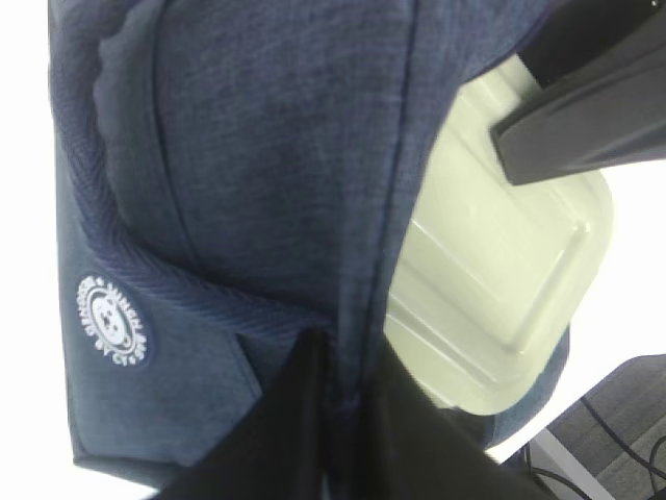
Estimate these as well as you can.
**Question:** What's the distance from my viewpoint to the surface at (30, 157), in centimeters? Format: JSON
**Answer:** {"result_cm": 28.3}

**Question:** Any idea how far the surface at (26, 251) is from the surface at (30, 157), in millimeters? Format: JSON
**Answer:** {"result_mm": 51}

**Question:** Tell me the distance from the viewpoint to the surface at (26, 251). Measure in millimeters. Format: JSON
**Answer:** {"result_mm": 281}

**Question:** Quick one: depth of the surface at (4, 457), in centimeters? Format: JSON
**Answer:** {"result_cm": 27.3}

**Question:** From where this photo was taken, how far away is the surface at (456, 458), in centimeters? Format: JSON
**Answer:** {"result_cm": 7.0}

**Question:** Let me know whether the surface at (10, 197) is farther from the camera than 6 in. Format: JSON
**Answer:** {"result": true}

